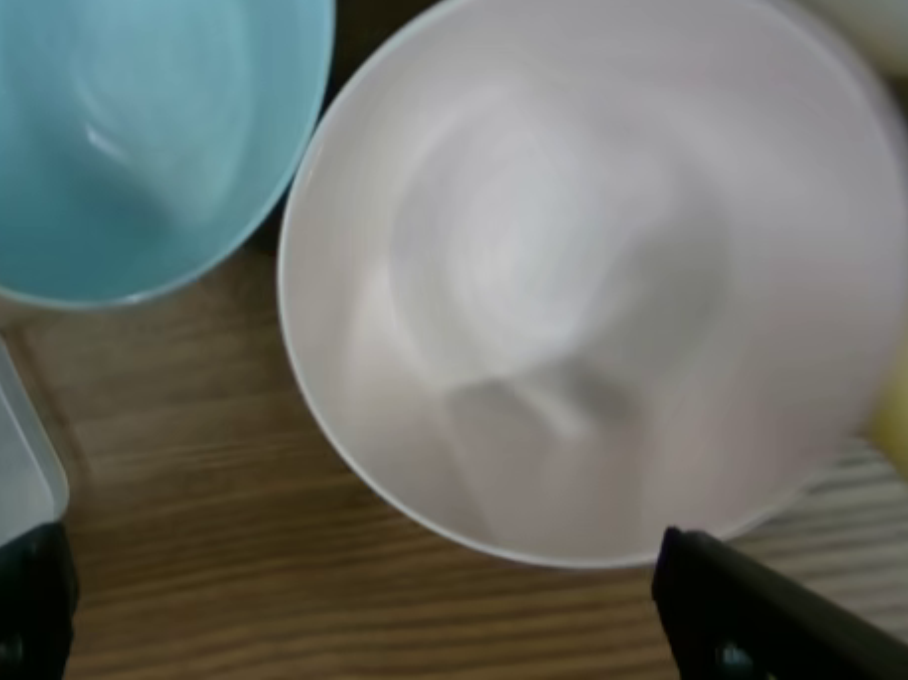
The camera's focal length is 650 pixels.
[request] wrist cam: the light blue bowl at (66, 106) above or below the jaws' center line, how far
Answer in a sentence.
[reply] Aligning the fingers with the light blue bowl, as seen in the wrist camera, takes a vertical move of 5.1cm up.
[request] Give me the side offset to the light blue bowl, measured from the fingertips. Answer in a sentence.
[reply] The left/right displacement of the light blue bowl relative to the tool tip is 8.9cm left.
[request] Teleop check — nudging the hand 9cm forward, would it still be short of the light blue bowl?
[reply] yes
